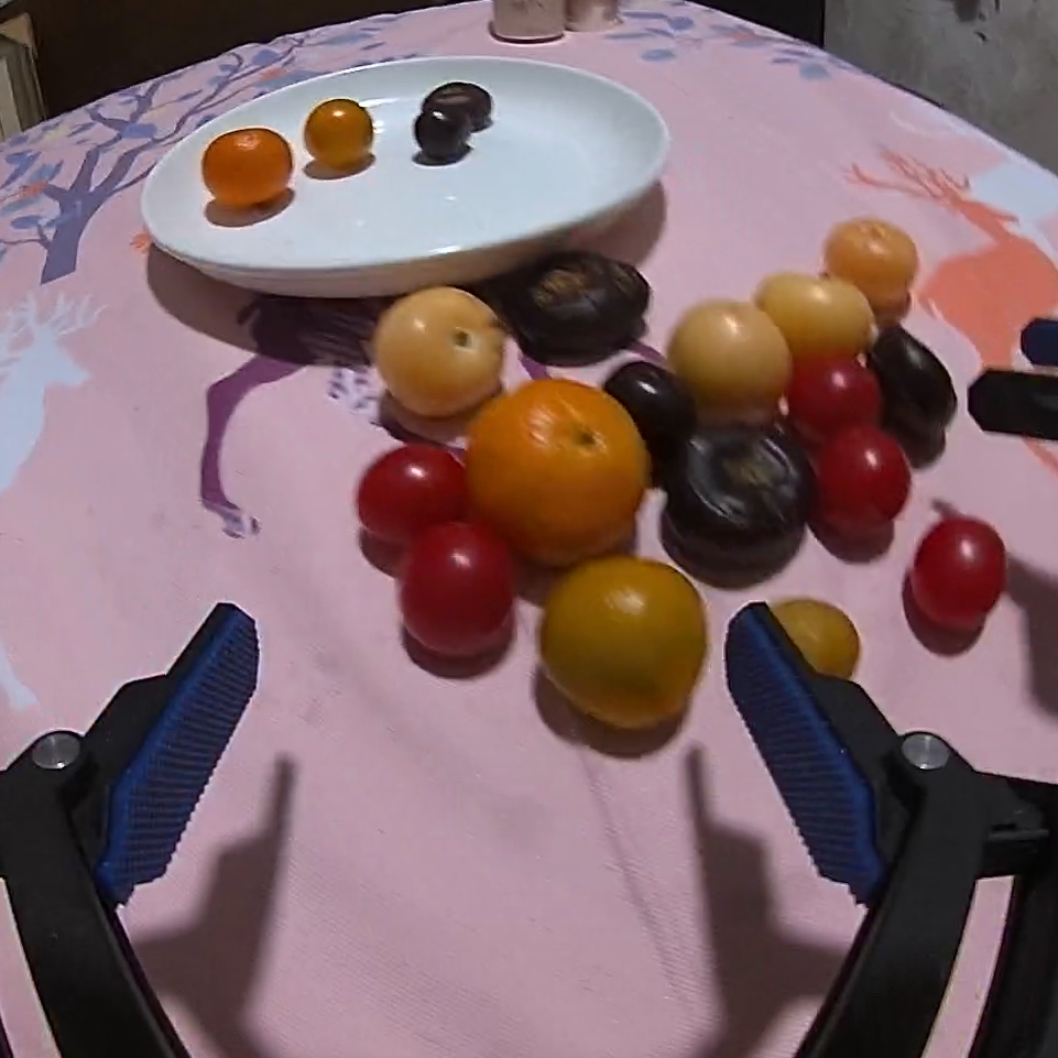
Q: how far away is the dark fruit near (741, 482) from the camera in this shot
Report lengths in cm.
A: 16.8 centimeters
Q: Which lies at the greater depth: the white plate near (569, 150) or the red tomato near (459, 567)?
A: the white plate
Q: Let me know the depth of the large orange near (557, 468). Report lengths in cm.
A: 15.6 centimeters
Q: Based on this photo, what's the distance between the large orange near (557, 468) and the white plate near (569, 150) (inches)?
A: 9.6 inches
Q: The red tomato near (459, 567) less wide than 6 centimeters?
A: yes
